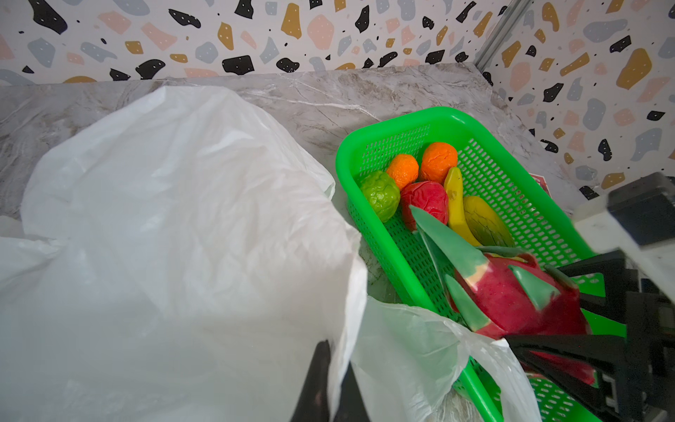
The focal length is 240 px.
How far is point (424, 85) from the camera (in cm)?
56.6
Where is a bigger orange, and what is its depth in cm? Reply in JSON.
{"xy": [438, 161], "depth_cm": 36.9}
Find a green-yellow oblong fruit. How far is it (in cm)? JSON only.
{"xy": [486, 222], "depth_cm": 35.4}
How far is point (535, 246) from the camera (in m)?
0.344
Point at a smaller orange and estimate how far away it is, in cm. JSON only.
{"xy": [403, 171], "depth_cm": 36.2}
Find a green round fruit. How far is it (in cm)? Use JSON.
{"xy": [380, 195], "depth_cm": 31.7}
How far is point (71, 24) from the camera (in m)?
0.339
